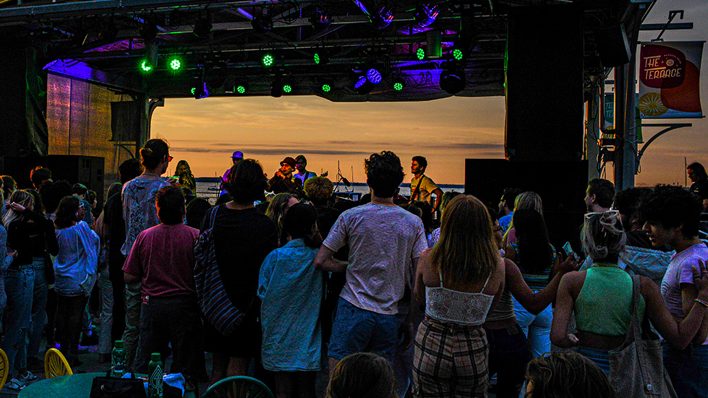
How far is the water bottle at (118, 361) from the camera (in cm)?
285.7
